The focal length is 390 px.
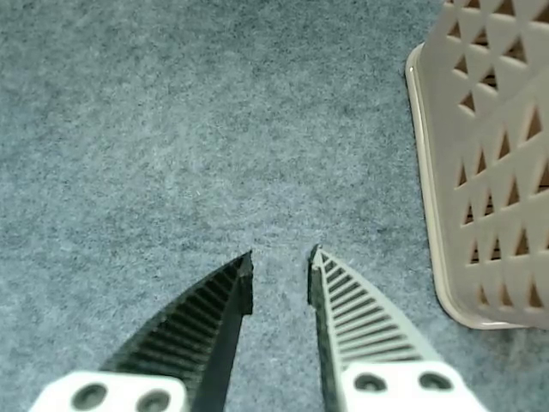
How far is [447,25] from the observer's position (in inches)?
6.19

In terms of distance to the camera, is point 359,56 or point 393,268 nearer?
point 393,268

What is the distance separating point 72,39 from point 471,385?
0.26 m

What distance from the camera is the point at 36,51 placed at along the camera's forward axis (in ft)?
0.69

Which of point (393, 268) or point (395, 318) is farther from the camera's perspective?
point (393, 268)

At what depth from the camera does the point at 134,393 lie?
70mm

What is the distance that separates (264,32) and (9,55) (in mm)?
140

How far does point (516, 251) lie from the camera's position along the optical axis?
0.394ft

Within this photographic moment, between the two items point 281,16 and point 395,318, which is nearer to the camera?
point 395,318

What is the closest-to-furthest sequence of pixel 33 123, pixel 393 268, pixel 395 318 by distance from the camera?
pixel 395 318, pixel 393 268, pixel 33 123

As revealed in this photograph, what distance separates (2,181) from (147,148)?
7.4 cm

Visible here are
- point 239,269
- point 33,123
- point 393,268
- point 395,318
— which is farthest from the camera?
point 33,123

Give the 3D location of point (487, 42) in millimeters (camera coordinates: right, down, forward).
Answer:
(73, -56, 132)

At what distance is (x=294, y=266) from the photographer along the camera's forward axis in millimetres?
180

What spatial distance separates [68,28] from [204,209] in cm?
13.1

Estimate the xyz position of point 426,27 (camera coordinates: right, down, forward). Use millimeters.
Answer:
(82, -96, 208)

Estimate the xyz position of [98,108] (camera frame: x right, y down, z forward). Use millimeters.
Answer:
(-92, -51, 202)

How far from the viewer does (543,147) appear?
0.10 metres

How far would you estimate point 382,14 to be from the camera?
0.693 feet

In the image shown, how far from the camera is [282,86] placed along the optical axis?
0.20m

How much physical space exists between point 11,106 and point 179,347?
185 mm

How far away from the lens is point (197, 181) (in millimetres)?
191

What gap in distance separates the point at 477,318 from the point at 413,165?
0.07 m
